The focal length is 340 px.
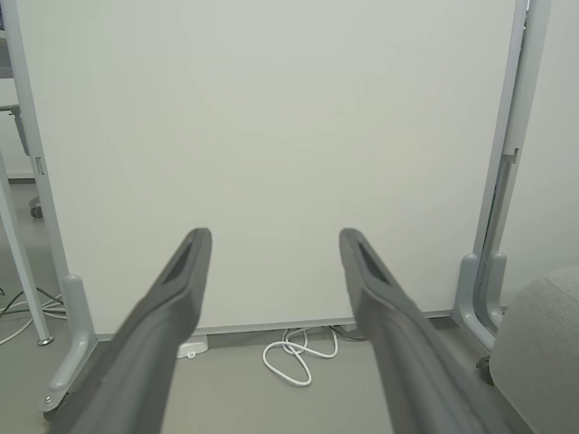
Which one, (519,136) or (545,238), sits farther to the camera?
(545,238)

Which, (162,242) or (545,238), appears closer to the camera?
(162,242)

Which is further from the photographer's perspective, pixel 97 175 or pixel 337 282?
pixel 337 282

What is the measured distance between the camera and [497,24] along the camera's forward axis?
0.671 metres

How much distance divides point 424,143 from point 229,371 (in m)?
0.697

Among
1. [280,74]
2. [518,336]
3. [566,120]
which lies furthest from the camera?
[566,120]

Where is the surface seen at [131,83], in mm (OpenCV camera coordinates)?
(-306, -260, 642)

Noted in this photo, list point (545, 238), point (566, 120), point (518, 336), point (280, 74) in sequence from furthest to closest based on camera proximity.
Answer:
point (545, 238) > point (566, 120) > point (280, 74) > point (518, 336)

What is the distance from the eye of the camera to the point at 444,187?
2.566ft

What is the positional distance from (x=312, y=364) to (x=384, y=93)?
649mm

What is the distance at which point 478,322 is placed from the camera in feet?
2.817

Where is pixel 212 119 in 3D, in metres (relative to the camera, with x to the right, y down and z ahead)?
(-0.155, -0.200, 0.679)

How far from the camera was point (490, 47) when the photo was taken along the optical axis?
2.249 feet

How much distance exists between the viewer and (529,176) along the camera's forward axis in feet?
2.603

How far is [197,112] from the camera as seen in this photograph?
2.207 feet

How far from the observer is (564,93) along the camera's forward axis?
28.71 inches

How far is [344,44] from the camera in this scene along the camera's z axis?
25.87 inches

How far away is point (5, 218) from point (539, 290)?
1169 mm

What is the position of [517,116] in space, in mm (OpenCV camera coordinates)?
(510, -225, 742)

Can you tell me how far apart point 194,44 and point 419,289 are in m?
0.768

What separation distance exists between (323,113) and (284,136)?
0.305 ft

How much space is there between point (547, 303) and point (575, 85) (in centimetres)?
52.5

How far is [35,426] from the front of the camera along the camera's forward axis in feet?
2.150
